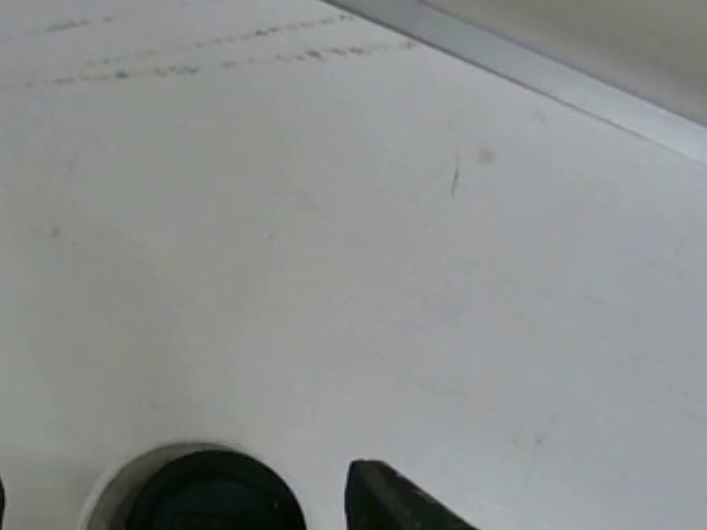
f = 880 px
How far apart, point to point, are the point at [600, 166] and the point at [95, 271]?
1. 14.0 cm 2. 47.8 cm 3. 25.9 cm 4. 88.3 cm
3.
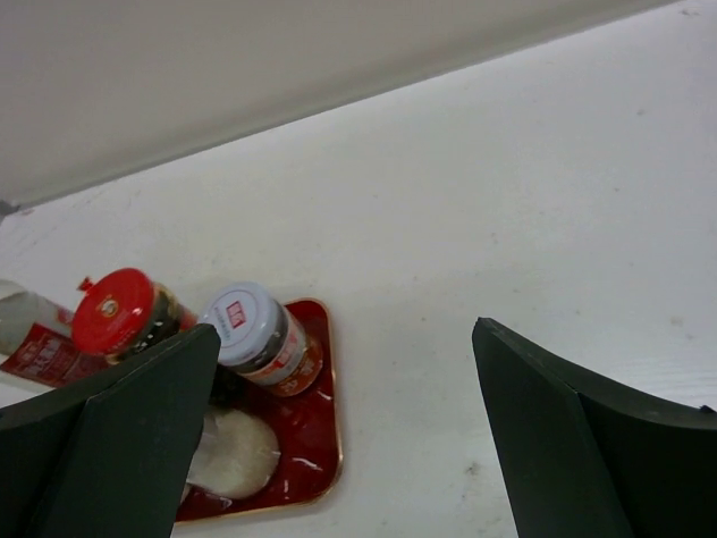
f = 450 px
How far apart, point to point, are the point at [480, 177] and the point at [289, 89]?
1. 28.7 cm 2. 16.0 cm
1.
